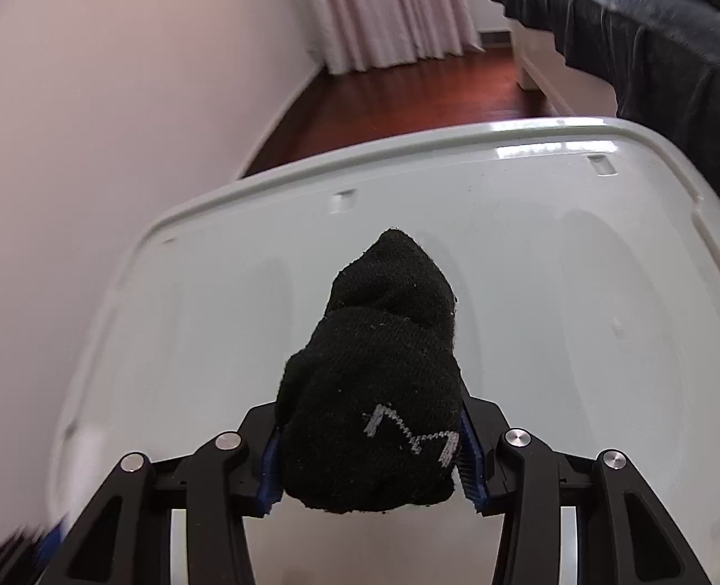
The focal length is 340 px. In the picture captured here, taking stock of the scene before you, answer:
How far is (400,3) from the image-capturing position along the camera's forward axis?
1217mm

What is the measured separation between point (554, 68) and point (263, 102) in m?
0.983

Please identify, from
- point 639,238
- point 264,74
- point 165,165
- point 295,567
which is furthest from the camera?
point 264,74

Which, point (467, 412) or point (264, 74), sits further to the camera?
point (264, 74)

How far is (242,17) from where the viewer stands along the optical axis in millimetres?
897

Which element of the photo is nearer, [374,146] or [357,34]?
[374,146]

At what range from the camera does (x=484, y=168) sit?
261mm

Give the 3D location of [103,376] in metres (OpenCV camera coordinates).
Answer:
(-0.265, 0.085, 0.268)

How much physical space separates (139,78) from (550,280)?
892 millimetres

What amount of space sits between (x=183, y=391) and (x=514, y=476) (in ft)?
0.768

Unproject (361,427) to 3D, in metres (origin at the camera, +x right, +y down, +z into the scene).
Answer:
(0.000, 0.031, 0.073)

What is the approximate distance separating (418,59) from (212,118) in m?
1.252

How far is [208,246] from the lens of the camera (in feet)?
1.059

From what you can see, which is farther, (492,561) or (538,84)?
(538,84)

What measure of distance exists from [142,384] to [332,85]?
178.0 centimetres

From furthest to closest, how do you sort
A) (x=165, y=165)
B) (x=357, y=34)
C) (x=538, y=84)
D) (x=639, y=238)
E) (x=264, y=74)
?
(x=357, y=34) > (x=264, y=74) > (x=538, y=84) > (x=165, y=165) > (x=639, y=238)

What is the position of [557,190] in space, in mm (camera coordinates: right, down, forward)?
(151, -79, 222)

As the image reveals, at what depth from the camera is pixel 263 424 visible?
89 mm

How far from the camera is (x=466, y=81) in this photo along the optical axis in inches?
48.38

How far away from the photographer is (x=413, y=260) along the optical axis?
108mm

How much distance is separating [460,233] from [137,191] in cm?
70.5

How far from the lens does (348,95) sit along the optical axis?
4.723 ft

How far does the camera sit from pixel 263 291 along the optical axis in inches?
10.06
